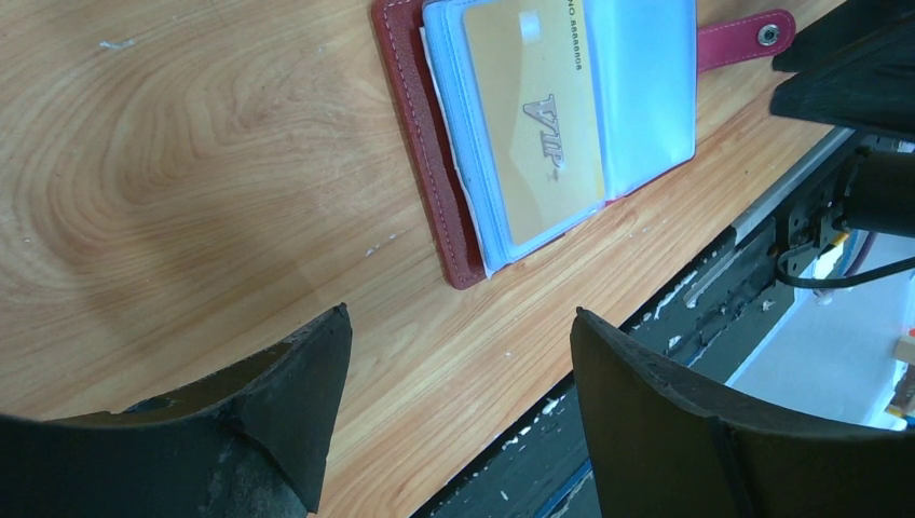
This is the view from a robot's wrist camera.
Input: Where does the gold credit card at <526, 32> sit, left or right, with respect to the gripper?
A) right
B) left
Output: A) right
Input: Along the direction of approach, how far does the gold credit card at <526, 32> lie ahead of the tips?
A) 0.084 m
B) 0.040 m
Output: A) 0.084 m
